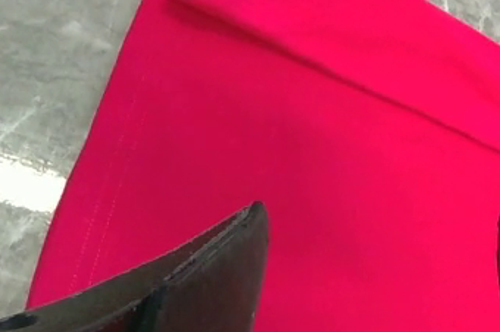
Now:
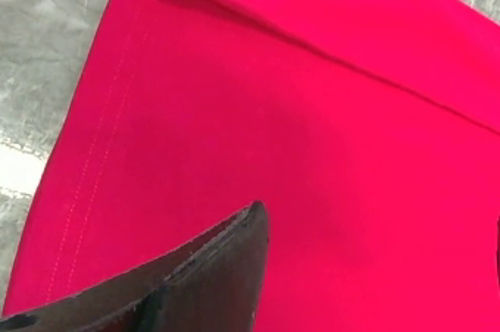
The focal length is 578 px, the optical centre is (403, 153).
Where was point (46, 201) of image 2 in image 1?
[66, 215]
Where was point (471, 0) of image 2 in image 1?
[480, 26]
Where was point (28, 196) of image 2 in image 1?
[49, 209]
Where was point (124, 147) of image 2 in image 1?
[142, 164]
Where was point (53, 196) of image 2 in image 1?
[74, 209]
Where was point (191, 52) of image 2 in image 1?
[209, 73]
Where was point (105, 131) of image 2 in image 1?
[124, 148]
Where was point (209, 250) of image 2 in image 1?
on the gripper
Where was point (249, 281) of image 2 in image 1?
on the gripper
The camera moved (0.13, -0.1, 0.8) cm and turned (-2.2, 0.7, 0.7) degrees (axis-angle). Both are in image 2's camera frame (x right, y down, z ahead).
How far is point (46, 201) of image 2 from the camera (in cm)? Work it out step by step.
Match in image 1: (66, 215)
Lens distortion: too large to triangulate
Estimated depth ≈ 25.7 cm
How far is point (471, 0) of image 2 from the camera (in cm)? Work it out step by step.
Match in image 1: (480, 26)
Lens distortion: small
Corrected for the turn = (480, 26) rotated by (2.2, -0.7, -0.7) degrees = (472, 2)
Disparity in y = 2 - 0 = 2 px, too small to triangulate
Estimated depth ≈ 43.2 cm
